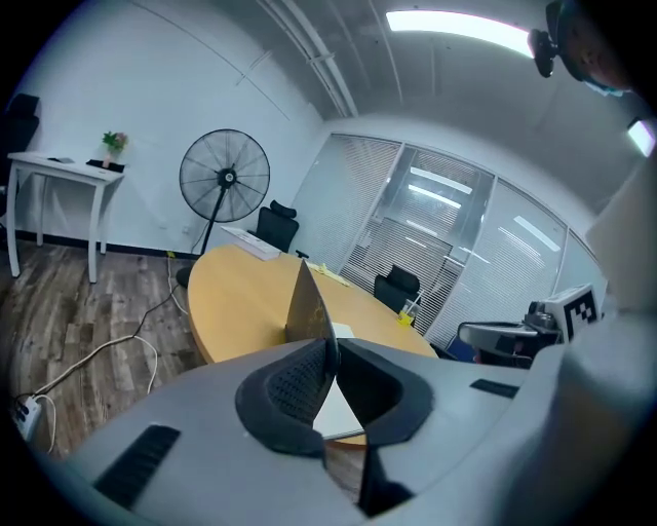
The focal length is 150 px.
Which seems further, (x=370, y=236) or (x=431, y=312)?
(x=370, y=236)

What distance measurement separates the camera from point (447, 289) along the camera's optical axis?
48.29 inches

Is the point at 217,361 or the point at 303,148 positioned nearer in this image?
the point at 217,361

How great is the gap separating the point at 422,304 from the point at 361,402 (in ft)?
5.101

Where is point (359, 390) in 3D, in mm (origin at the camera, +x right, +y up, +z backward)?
(18, -75, -74)

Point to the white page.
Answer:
(338, 417)

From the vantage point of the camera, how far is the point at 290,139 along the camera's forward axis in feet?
5.588

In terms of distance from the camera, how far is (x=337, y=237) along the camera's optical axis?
1715 mm

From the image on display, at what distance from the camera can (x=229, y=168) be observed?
1.045 metres

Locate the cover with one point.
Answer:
(305, 307)

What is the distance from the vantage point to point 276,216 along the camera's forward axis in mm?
1738

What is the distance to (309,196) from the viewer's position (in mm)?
1950

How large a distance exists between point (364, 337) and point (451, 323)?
128.0 cm

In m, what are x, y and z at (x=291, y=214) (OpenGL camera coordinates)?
(-0.474, 0.592, -1.847)

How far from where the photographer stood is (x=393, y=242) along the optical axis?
1491 mm

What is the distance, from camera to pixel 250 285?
388mm

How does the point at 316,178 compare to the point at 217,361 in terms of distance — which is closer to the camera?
the point at 217,361

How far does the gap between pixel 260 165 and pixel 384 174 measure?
128.4cm

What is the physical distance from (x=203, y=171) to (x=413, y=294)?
201.3 cm
